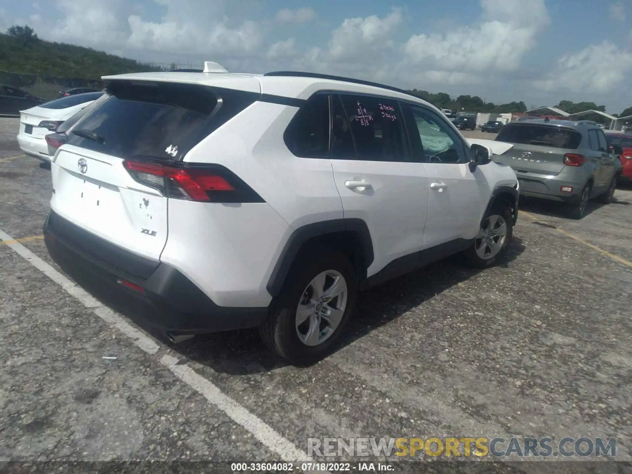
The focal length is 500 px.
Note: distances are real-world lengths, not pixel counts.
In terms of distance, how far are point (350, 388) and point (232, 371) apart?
30.9 inches

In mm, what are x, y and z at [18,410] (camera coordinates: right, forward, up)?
(-1656, 2762, -966)

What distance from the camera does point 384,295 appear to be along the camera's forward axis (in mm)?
4730

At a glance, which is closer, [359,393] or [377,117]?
[359,393]

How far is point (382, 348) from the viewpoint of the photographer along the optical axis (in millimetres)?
3723

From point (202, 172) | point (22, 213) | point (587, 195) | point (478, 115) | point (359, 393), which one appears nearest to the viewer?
point (202, 172)

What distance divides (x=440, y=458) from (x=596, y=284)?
12.6 ft

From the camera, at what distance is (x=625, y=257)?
6773 mm

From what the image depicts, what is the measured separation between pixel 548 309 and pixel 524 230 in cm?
339

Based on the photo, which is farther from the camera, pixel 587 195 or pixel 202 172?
pixel 587 195

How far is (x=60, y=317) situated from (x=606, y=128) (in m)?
51.3

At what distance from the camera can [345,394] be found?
3.12 meters

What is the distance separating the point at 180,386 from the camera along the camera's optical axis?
307 centimetres

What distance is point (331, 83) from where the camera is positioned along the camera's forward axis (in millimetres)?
3455

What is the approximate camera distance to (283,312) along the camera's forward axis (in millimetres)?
3053

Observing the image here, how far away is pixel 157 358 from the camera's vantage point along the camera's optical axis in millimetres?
3346

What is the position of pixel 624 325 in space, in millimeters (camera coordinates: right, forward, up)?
(2808, 4512, -805)

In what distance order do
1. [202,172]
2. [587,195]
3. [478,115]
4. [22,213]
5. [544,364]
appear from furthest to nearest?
1. [478,115]
2. [587,195]
3. [22,213]
4. [544,364]
5. [202,172]

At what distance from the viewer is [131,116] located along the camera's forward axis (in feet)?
9.94

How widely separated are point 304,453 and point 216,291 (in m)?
0.98

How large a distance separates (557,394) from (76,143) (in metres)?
3.61

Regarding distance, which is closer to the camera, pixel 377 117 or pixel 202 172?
pixel 202 172

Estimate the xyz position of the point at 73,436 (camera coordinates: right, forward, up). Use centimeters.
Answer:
(-128, 260, -105)
